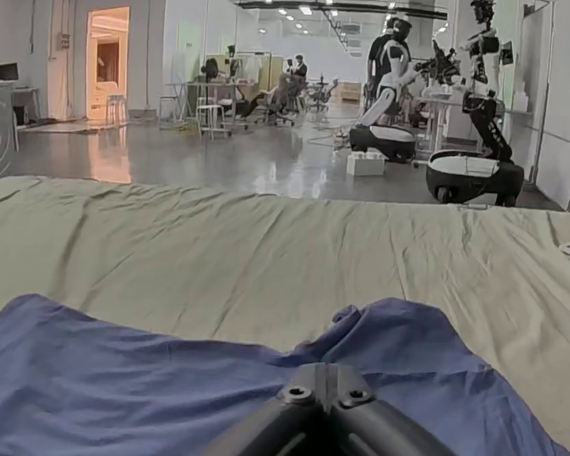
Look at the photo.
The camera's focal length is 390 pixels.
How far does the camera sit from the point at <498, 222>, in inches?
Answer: 34 in.
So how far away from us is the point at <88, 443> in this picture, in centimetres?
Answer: Around 30 cm.
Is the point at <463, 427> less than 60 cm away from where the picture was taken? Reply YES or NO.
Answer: YES
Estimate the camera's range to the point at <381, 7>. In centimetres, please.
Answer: Maybe 645 cm.
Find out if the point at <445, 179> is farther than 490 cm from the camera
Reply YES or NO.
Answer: NO
